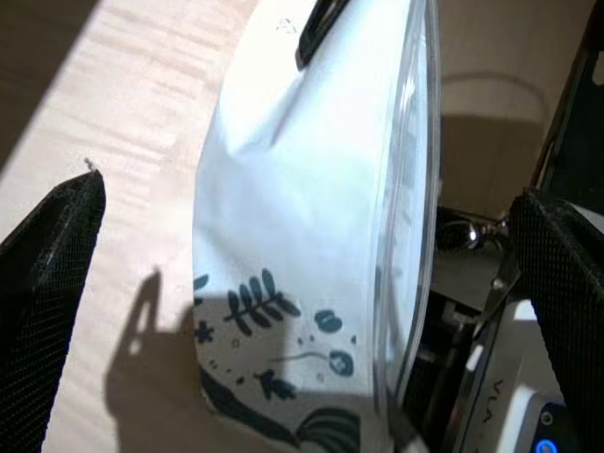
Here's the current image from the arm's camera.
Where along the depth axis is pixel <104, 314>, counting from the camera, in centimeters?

Estimated at 29.7 centimeters.

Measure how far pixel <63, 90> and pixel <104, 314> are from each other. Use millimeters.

Approximately 129 millimeters.

